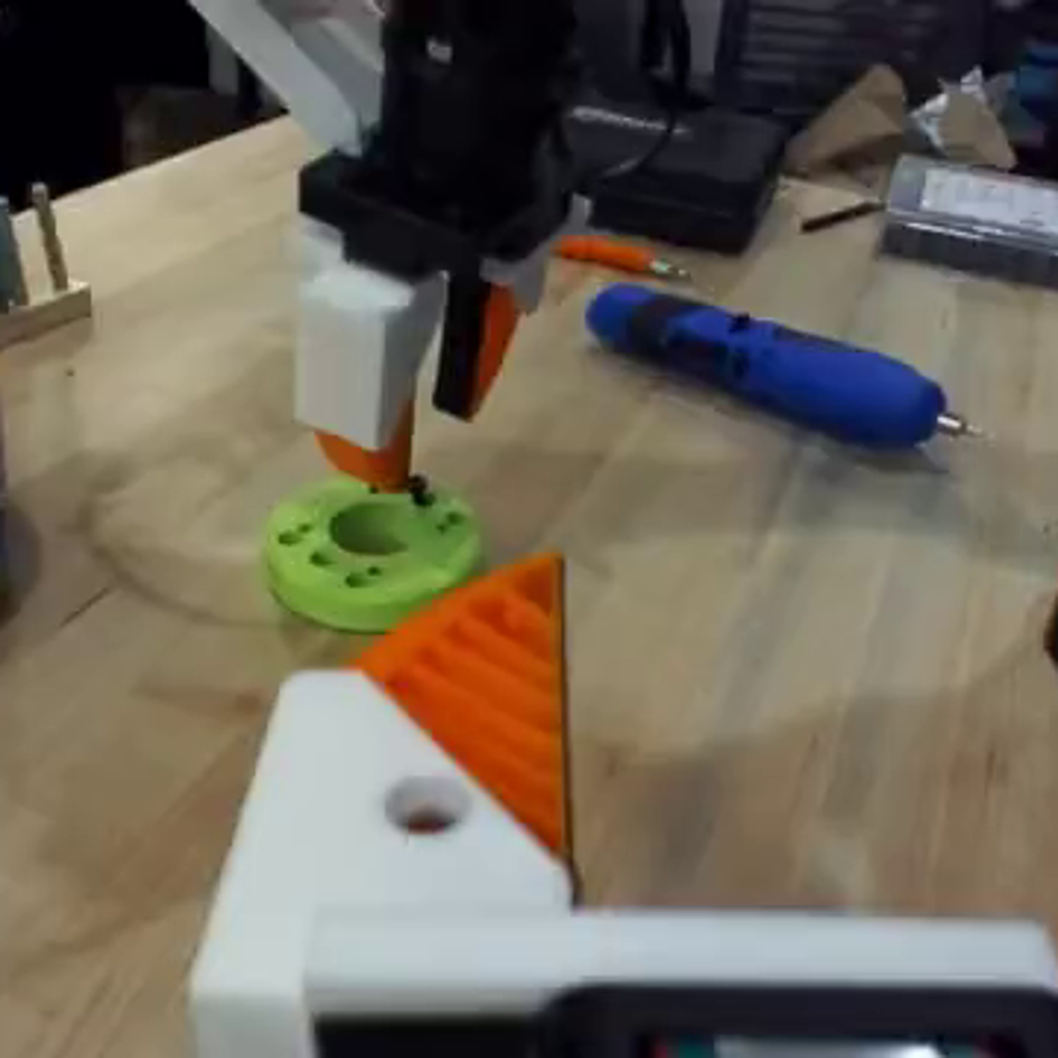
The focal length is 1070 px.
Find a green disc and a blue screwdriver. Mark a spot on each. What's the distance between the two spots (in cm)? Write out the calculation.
Green disc: at (368, 553), depth ≈ 45.2 cm
Blue screwdriver: at (844, 392), depth ≈ 55.0 cm
Difference across the image ≈ 24.1 cm
Depth difference = 55.0 − 45.2 = 9.8 cm
Distance = √(difference across the image² + depth difference²) = √(24.1² + 9.8²) = 26.0 cm
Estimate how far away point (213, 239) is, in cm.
71.2
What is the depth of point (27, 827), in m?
0.330
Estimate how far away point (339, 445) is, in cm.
41.7
